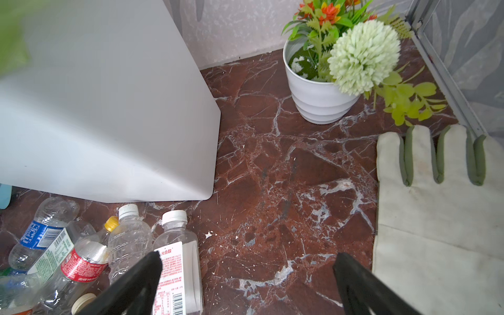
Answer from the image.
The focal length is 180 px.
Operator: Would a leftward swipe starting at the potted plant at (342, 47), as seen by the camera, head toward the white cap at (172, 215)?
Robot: yes
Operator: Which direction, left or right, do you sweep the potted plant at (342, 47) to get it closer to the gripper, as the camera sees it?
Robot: left
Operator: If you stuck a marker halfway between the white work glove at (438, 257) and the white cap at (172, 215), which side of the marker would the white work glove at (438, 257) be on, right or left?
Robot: right
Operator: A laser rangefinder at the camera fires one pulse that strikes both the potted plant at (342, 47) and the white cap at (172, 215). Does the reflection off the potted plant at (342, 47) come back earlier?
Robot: yes
